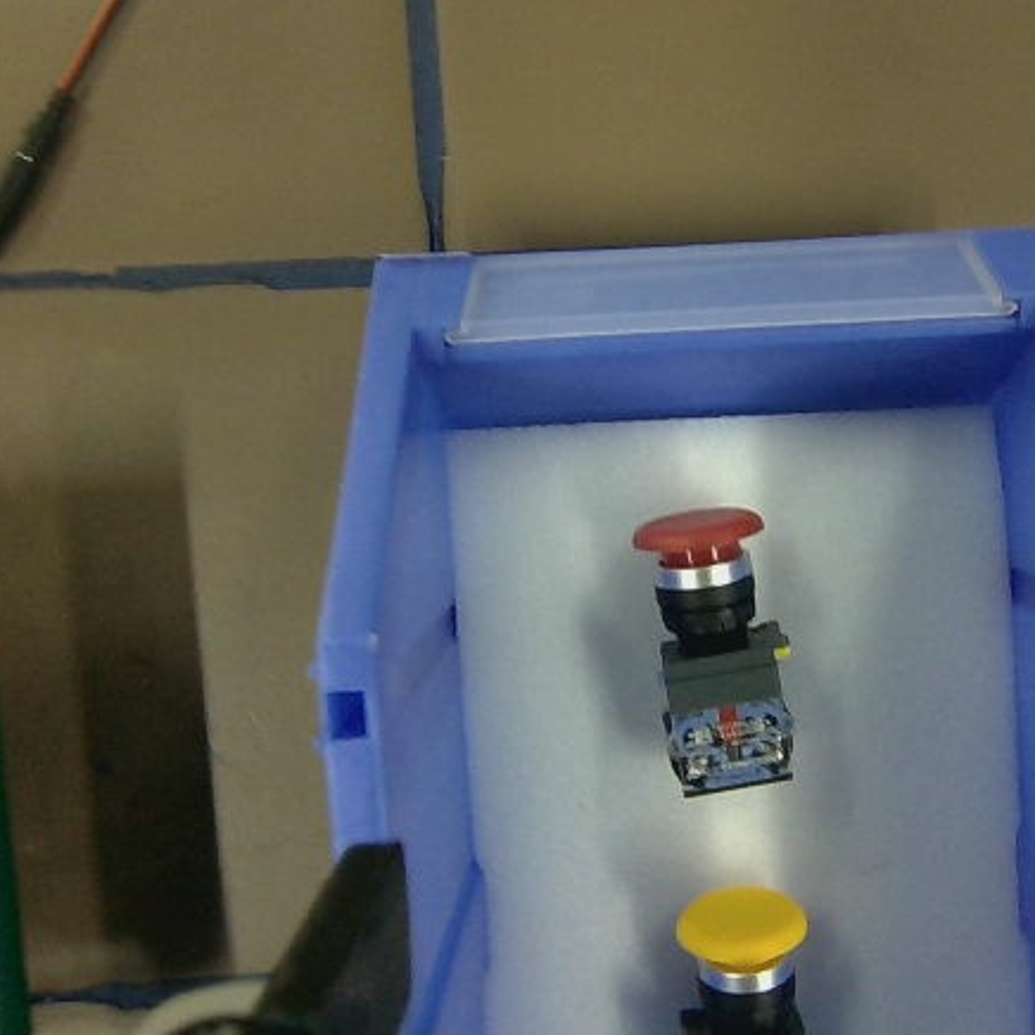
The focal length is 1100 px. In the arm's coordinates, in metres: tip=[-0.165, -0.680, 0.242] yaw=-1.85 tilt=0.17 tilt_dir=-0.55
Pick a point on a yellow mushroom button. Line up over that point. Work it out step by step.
Yellow mushroom button: pixel (741, 929)
Spot straight below the gripper: (673, 687)
Error right in the image ≈ 0.019 m
Error up in the image ≈ -0.073 m
Image right, in the arm's axes = (cos(yaw), sin(yaw)) = (cos(-1.85), sin(-1.85)) = (-0.276, -0.961)
Image up, in the arm's axes = (-sin(yaw), cos(yaw)) = (0.961, -0.276)
Move = error right · image right + error up · image up = 0.019 · (-0.276, -0.961) + (-0.073) · (0.961, -0.276) = (-0.075, 0.002) m
Goal = tip + move = (-0.165, -0.680) + (-0.075, 0.002) = (-0.240, -0.678) m
Distance to move = √((-0.075)² + 0.002²) = 0.075 m
Already lined up (within 0.02 m)? 0.075 ≥ 0.02, so no
